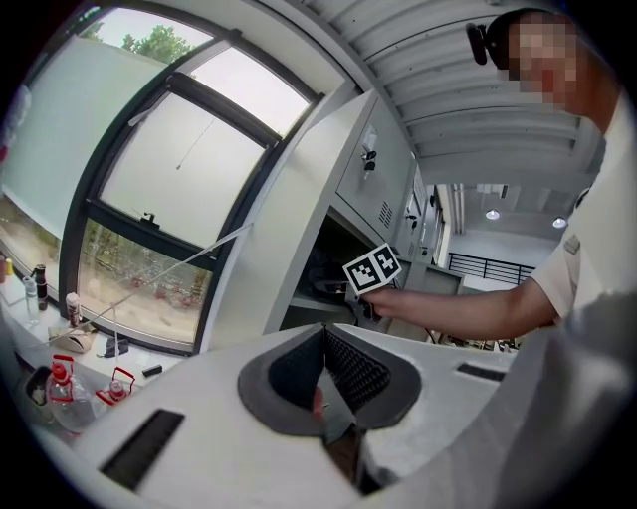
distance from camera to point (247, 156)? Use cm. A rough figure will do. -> 76 cm
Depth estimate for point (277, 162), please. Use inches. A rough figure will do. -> 33 in
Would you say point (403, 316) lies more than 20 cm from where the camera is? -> yep
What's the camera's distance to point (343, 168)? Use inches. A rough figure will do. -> 12 in
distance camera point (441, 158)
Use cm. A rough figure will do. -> 124 cm
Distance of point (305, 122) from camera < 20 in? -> nope
